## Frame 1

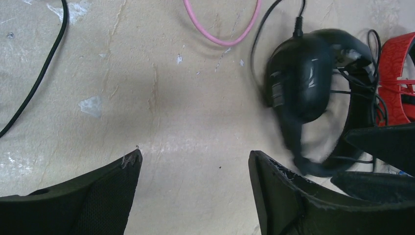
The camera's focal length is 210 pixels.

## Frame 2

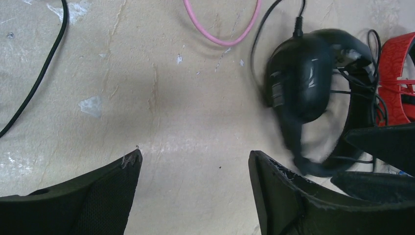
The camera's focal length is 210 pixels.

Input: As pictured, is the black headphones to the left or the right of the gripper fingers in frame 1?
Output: Right.
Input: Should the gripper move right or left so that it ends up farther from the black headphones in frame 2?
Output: Left.
